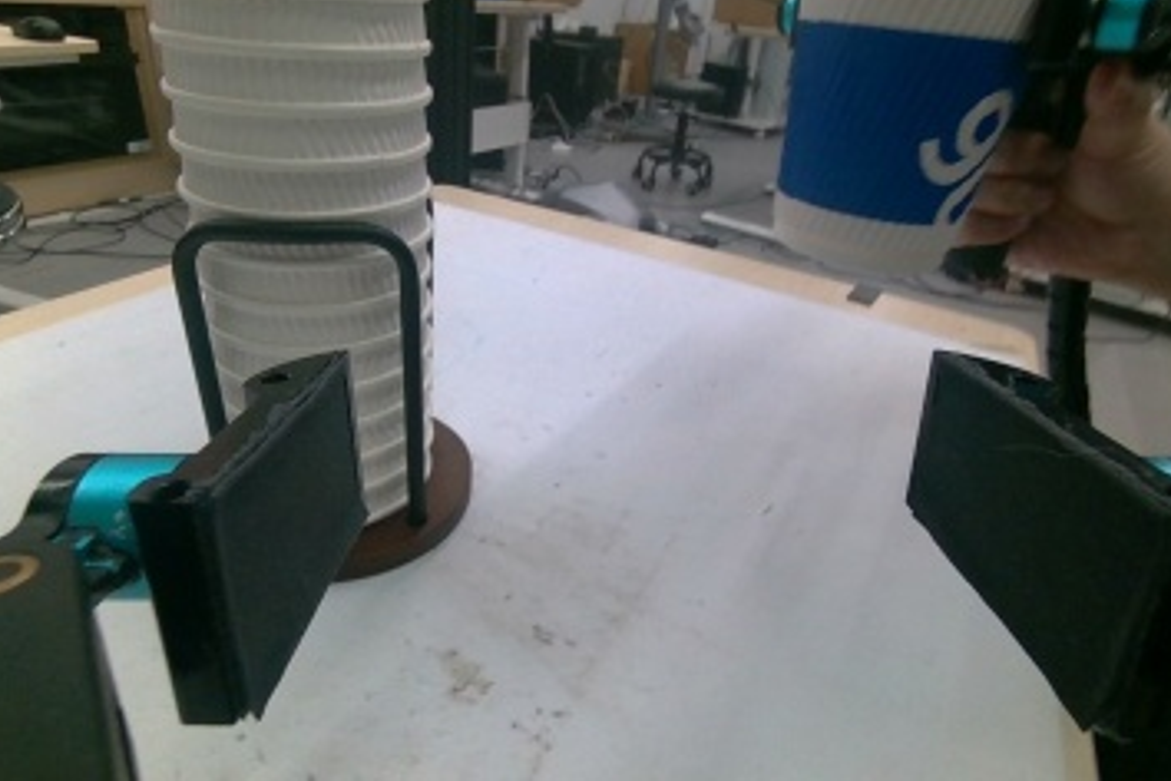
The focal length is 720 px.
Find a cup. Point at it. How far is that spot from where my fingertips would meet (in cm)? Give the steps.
Where the fingertips would meet: at (633, 431), depth ≈ 11.4 cm
Cup: at (911, 51), depth ≈ 19.2 cm
Forward = object depth - fingertip depth = 19.2 - 11.4 = 7.8 cm
Right of the fingertips ≈ 8.2 cm
Down from the fingertips ≈ -9.7 cm
Straight-line distance = √(forward² + right² + down²) = √(7.8² + 8.2² + (-9.7)²) = 14.9 cm
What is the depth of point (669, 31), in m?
4.046
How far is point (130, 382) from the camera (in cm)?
35.8
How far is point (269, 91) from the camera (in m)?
0.188
